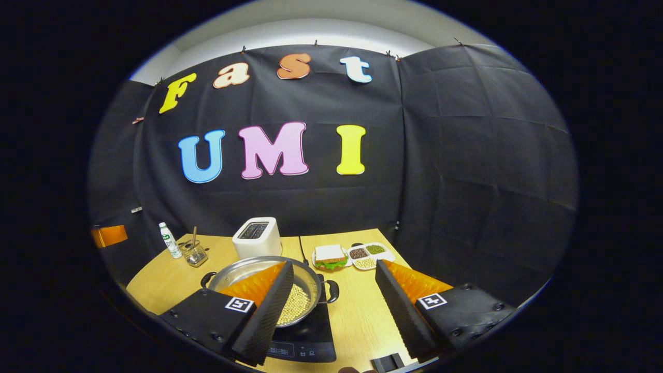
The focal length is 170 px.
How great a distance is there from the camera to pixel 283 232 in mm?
934

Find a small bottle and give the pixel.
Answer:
(170, 241)

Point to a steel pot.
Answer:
[296, 302]

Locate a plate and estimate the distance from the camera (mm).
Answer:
(351, 258), 568 mm

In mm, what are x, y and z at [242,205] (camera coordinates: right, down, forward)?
(-508, 93, 843)

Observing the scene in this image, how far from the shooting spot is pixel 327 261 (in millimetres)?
519

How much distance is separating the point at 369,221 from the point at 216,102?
127.2 cm

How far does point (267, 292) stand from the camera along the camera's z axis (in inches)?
3.27

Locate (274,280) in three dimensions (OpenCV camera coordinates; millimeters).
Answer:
(-43, 76, 103)

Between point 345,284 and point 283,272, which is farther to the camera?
point 345,284

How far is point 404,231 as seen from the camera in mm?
1019

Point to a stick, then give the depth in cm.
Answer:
(194, 235), 50.1 cm

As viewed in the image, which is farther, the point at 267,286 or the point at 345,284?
the point at 345,284

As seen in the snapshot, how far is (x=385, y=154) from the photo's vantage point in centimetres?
94.5

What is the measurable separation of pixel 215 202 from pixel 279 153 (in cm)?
50.6

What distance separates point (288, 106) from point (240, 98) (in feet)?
0.991

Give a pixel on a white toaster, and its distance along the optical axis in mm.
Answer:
(257,238), 480 mm

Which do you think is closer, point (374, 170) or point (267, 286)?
point (267, 286)

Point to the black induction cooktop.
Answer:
(305, 340)

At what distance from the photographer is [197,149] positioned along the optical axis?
0.691 m

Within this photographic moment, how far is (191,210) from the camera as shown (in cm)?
74.2

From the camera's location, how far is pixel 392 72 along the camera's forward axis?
2.689ft

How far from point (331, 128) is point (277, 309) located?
0.903 metres
